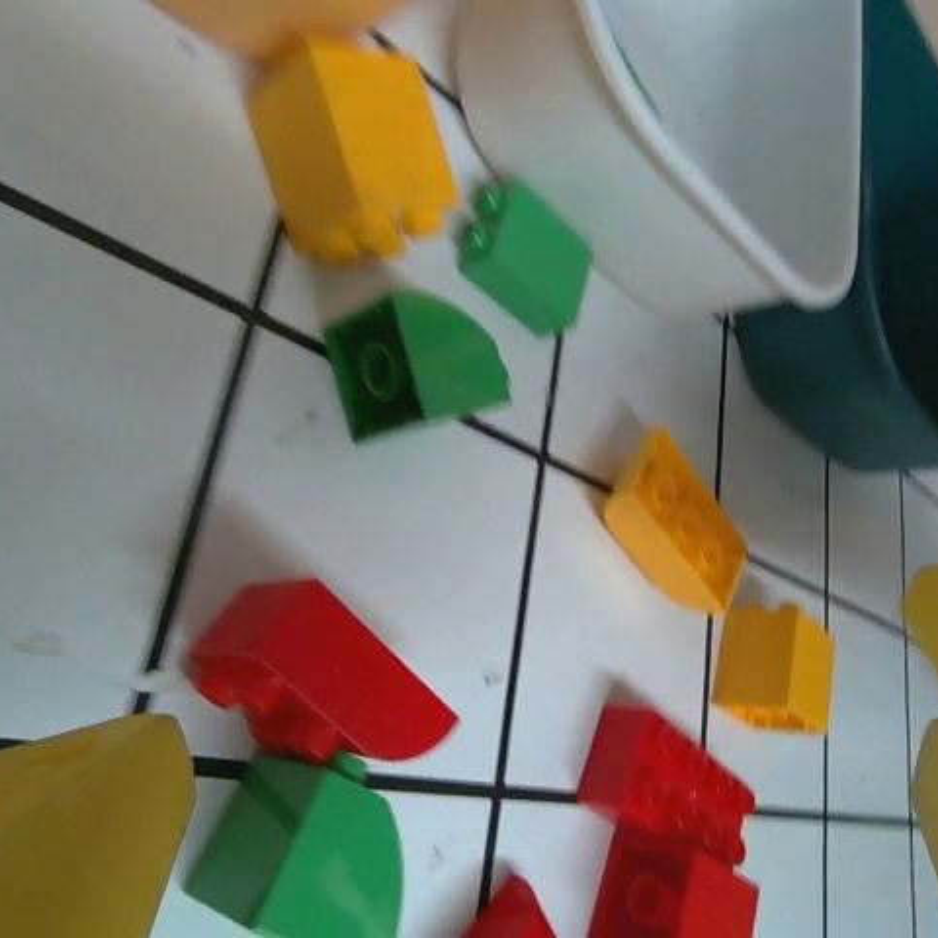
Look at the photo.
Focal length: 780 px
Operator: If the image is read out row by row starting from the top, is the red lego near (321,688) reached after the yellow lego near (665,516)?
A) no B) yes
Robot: B
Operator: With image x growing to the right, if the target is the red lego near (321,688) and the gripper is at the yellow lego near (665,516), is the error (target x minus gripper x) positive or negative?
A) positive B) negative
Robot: B
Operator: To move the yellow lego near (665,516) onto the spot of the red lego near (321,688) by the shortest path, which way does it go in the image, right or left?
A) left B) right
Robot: A
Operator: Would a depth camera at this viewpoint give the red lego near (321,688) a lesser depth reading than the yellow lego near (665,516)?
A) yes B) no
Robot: A
